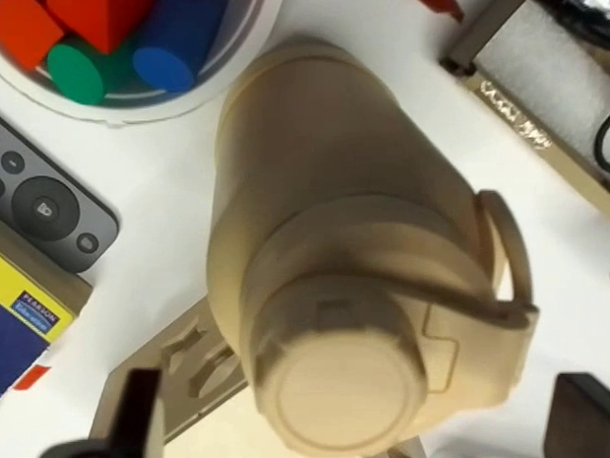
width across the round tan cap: 3.8 cm
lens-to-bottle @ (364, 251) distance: 17.7 cm
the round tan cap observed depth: 16.5 cm
